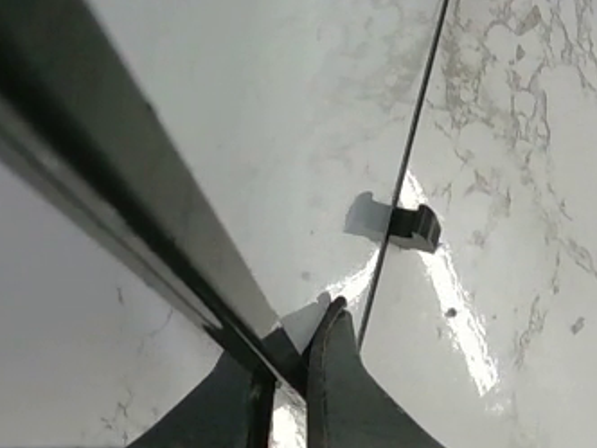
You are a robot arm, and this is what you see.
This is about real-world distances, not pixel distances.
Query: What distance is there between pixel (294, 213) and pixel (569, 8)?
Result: Between pixel (294, 213) and pixel (569, 8), the distance is 22.5cm.
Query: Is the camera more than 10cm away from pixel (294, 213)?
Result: Yep
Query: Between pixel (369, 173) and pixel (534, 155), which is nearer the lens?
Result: Of pixel (534, 155) and pixel (369, 173), nearest the camera position is pixel (369, 173).
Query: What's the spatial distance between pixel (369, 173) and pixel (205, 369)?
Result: distance from pixel (369, 173) to pixel (205, 369) is roughly 11.7cm
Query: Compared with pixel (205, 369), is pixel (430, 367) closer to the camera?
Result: Nope
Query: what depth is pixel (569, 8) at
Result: By my estimate, pixel (569, 8) is 40.9cm from the camera.
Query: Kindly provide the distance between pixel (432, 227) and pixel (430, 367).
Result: Between pixel (432, 227) and pixel (430, 367), the distance is 6.8cm.
